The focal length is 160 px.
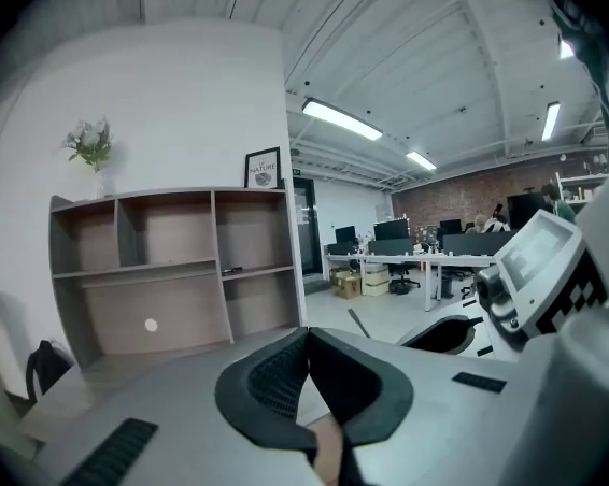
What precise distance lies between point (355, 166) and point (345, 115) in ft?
7.620

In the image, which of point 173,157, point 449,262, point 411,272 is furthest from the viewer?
point 411,272

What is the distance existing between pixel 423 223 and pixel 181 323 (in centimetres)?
569.6

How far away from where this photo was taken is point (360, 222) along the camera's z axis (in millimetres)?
4482

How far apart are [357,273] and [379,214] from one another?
2.523 meters

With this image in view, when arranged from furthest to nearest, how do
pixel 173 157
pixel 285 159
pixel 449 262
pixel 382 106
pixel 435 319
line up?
1. pixel 382 106
2. pixel 449 262
3. pixel 285 159
4. pixel 173 157
5. pixel 435 319

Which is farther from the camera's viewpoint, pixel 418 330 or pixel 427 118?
pixel 427 118

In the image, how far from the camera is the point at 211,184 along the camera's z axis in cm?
58.9

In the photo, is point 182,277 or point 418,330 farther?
point 182,277

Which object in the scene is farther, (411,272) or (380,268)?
(411,272)

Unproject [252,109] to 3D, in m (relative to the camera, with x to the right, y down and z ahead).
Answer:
(-0.262, -0.677, 0.671)

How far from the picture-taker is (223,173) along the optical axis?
2.006ft

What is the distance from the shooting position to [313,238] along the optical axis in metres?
3.954

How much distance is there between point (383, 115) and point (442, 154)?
7.691 ft

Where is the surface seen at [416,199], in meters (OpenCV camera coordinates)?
(3.501, -1.392, 4.419)

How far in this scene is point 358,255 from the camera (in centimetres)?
296.7

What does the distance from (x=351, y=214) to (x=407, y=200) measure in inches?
84.88

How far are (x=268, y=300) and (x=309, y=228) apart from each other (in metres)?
3.335

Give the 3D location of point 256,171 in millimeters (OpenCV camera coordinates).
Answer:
(-198, -298, 634)

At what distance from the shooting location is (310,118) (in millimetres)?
2095

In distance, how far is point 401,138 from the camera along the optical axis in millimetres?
2600

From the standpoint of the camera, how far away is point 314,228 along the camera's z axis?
3951mm

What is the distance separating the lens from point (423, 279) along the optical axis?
130.65 inches
